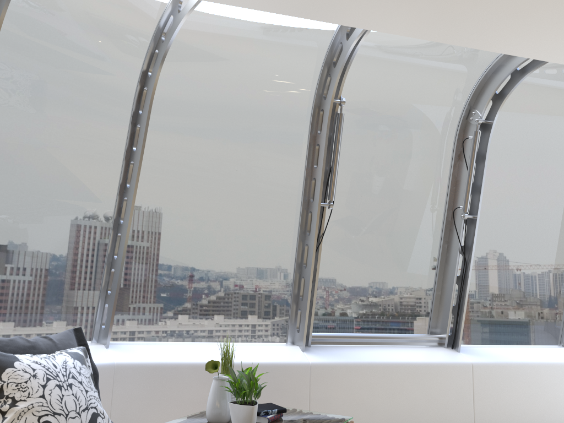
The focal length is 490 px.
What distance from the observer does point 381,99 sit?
440 centimetres

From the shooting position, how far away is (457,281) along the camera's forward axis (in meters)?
4.71

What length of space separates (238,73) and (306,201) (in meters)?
1.25

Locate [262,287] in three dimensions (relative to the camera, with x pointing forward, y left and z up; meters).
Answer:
(4.43, 0.18, -0.69)

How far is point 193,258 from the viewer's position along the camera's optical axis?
13.9ft

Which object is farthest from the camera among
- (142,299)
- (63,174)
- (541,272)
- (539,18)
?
(541,272)

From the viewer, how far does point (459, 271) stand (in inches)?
192

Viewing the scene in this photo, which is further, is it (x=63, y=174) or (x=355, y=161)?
(x=355, y=161)

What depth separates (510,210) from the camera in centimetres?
494

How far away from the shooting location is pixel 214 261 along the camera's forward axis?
430cm

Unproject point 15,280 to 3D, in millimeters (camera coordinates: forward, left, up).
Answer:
(3591, 1958, -508)

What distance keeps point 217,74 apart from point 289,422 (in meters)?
2.70

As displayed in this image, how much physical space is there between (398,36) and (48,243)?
317 cm

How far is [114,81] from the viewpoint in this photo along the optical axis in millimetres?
3795

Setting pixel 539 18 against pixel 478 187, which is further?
pixel 478 187

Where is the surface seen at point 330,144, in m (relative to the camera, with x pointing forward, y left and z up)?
(4.19, -0.41, 0.57)

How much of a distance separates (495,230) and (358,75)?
2.15 meters

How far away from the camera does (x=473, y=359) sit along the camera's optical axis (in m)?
4.50

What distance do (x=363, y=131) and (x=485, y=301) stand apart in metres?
2.19

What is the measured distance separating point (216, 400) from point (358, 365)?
5.51ft

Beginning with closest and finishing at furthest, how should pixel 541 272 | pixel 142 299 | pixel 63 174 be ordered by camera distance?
pixel 63 174 → pixel 142 299 → pixel 541 272

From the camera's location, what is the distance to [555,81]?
4.48m
